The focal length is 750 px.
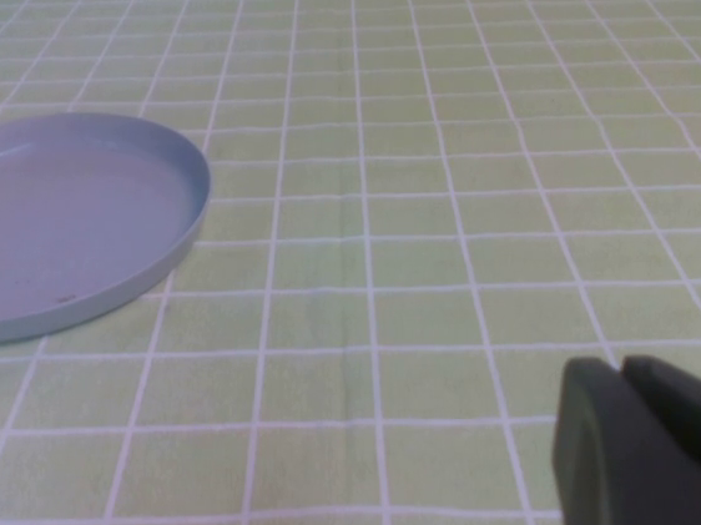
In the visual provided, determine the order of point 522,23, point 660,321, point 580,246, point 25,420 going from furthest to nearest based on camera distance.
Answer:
point 522,23 > point 580,246 > point 660,321 > point 25,420

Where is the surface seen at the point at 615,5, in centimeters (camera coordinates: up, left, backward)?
(22.4, -23.1, -67.6)

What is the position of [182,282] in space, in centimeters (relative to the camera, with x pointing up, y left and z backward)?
(-1.0, 8.7, -38.9)

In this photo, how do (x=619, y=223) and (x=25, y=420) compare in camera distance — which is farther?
(x=619, y=223)

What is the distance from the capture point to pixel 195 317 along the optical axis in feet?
1.206

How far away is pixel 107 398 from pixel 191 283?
0.265ft

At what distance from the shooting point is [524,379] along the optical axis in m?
0.334

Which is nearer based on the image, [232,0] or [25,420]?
[25,420]

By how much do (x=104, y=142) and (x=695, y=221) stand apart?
1.187 ft

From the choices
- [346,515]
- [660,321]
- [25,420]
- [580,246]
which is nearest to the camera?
[346,515]

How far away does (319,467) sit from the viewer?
0.299 metres

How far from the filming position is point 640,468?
84 mm

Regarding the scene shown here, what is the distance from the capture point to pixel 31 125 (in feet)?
1.623

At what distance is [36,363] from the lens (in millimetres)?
345

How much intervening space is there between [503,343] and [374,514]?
10.9 centimetres

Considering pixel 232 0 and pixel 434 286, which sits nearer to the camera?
pixel 434 286

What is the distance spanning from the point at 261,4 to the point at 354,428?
0.498 metres

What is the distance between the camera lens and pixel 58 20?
0.674 m

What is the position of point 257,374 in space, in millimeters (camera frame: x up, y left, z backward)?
(-50, 42, -337)

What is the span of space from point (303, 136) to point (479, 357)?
0.225 m

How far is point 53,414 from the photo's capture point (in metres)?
0.321

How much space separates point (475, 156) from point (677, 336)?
0.586 ft

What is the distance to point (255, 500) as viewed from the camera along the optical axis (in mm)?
287
